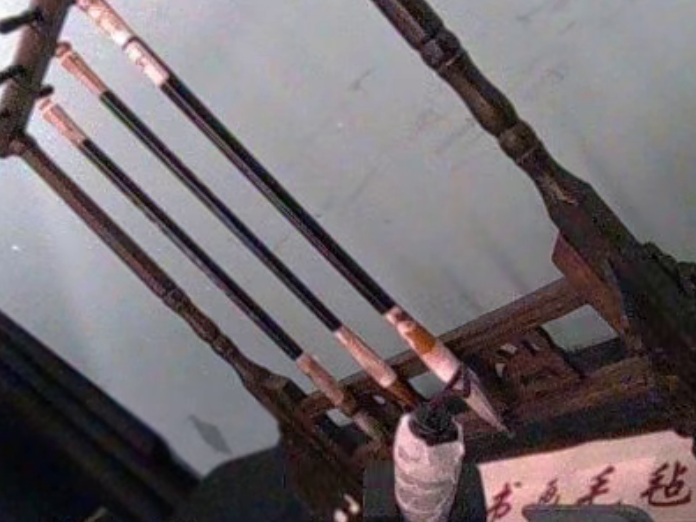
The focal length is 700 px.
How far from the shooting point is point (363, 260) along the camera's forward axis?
51.1 centimetres

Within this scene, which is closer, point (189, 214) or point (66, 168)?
point (189, 214)

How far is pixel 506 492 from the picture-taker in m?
0.39

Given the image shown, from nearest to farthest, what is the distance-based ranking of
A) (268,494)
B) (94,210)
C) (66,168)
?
(94,210) → (66,168) → (268,494)

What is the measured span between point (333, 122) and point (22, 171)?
412mm

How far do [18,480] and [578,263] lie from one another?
37.54 inches

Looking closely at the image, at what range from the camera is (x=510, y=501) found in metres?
0.38

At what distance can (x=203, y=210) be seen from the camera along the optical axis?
578 mm

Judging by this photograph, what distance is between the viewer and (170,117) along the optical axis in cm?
51.8

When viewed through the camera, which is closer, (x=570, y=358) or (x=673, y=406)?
(x=673, y=406)

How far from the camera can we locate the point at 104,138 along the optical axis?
1.910 ft

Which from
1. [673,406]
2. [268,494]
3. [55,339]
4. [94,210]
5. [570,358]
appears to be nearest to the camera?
[673,406]

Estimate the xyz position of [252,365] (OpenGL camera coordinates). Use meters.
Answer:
(-0.058, -0.064, -0.430)

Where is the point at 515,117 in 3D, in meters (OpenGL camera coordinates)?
(0.058, 0.049, -0.235)

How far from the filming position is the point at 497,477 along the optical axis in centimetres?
40.6

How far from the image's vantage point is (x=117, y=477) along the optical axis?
1.01 m

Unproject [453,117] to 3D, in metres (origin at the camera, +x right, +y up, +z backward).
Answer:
(0.060, 0.081, -0.390)

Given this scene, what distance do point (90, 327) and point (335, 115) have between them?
1.900 feet

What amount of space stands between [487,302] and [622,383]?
0.646 feet

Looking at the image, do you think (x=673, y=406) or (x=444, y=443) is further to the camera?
(x=673, y=406)

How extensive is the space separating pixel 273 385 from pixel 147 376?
526 mm

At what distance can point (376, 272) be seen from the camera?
0.51 metres
